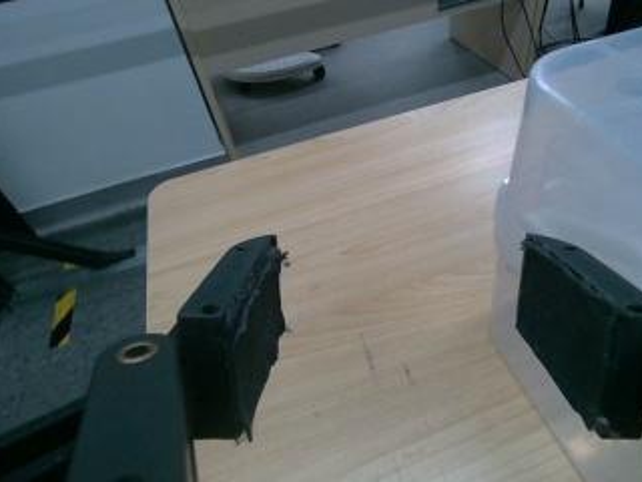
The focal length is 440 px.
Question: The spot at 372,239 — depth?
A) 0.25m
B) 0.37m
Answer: B

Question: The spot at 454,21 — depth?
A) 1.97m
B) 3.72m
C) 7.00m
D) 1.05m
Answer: A

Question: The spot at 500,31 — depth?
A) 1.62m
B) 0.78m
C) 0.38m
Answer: A

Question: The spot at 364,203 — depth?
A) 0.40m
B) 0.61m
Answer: A

